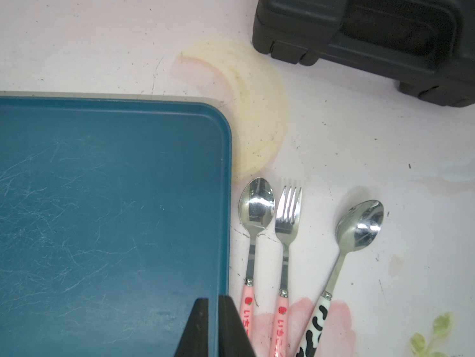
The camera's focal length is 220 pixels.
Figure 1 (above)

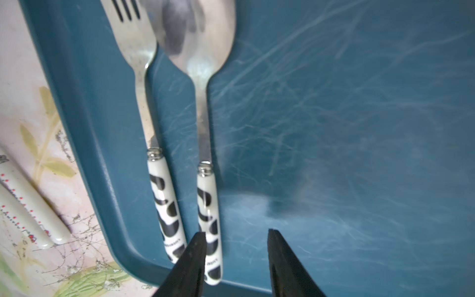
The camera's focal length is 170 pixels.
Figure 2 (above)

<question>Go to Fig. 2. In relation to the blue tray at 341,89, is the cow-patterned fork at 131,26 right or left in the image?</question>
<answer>Left</answer>
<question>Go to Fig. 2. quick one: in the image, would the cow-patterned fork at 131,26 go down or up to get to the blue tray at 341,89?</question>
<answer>Down</answer>
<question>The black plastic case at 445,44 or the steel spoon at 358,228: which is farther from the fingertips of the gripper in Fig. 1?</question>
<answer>The black plastic case</answer>
